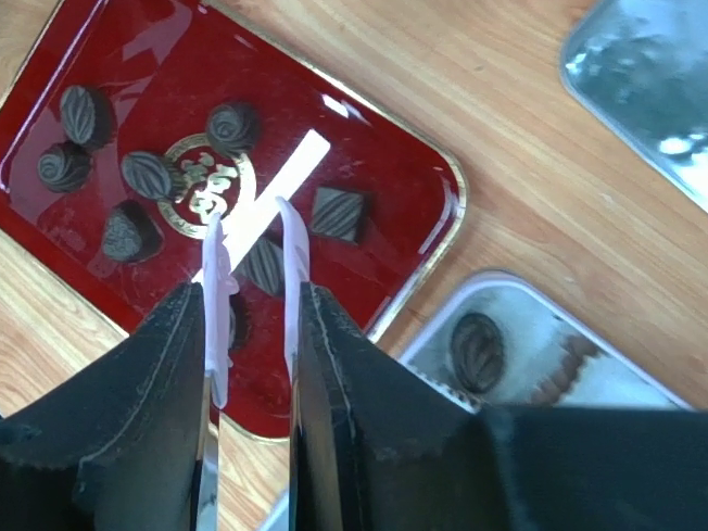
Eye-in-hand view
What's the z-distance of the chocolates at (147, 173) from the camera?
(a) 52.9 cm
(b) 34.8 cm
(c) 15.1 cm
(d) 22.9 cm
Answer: b
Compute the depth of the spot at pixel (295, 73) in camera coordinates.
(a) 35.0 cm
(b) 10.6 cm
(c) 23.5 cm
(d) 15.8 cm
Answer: a
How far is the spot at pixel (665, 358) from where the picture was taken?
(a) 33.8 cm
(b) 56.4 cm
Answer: a
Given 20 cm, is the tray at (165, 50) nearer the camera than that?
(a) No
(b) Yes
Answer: a
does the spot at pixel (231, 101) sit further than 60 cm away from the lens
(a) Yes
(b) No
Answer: b
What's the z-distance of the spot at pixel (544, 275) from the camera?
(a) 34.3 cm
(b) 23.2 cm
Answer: a
